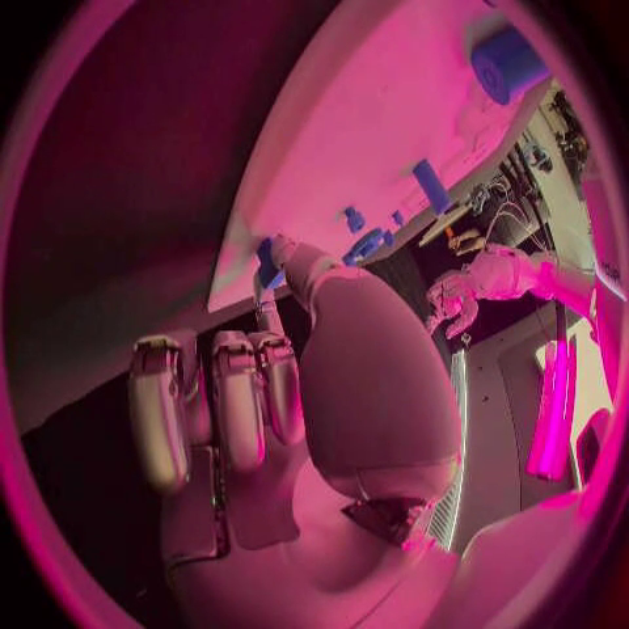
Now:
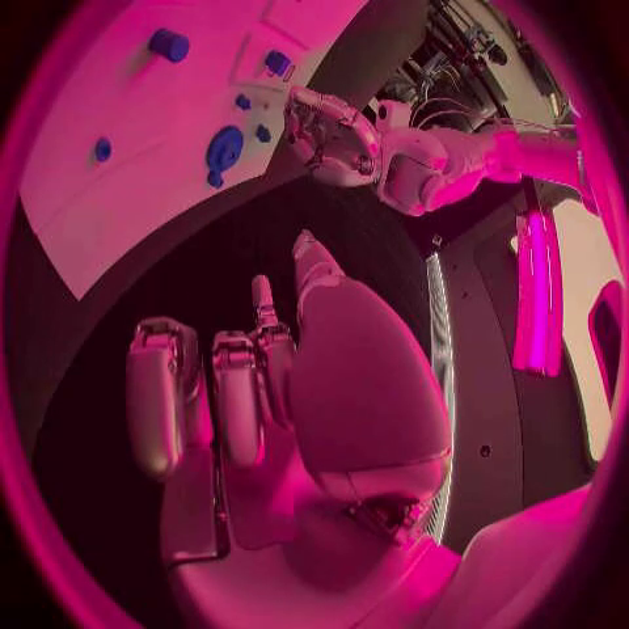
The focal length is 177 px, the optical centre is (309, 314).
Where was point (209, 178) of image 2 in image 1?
[345, 258]
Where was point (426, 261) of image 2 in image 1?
[452, 356]
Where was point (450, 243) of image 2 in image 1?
[477, 343]
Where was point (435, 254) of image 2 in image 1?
[462, 352]
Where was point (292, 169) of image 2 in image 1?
[376, 256]
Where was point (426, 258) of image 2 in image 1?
[452, 354]
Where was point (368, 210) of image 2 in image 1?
[410, 297]
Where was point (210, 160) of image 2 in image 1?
[358, 248]
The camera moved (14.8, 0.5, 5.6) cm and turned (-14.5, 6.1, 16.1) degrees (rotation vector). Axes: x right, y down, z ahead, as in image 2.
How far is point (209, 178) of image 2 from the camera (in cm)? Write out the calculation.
Same point in image 1: (345, 258)
Lens distortion: too large to triangulate
Estimated depth ≈ 20.9 cm
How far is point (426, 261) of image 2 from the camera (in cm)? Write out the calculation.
Same point in image 1: (452, 356)
Lens distortion: too large to triangulate
Estimated depth ≈ 231.2 cm
